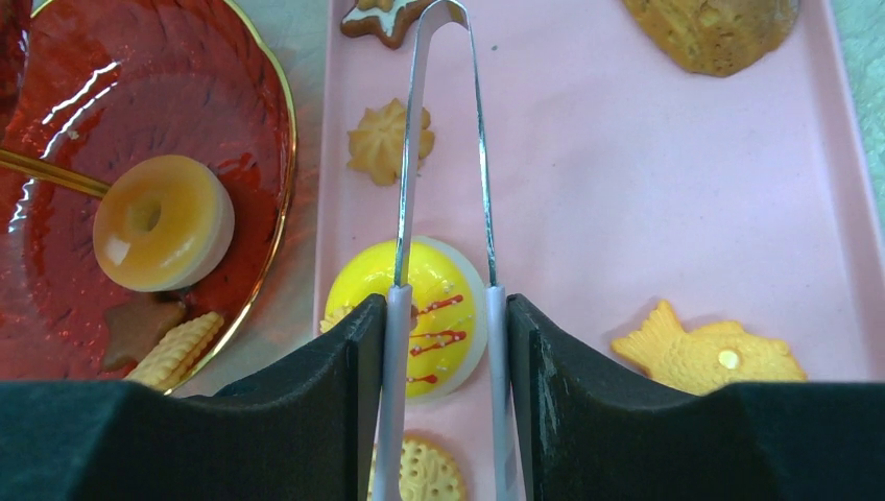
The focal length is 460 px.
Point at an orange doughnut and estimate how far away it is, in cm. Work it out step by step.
Location: (164, 216)
Opposite edges: (94, 223), (233, 223)
Size in the image = 233 - 94 = 139 px
Actual size: about 6.5 cm
Distance = focal length * actual size / size in the image = 460 * 6.5 / 139 = 21.5 cm
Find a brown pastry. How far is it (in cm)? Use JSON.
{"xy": [714, 36], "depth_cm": 18.4}
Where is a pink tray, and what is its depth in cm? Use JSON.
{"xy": [680, 183], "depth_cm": 18.8}
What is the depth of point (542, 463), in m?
0.09
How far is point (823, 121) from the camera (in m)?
0.18
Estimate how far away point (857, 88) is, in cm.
18.1
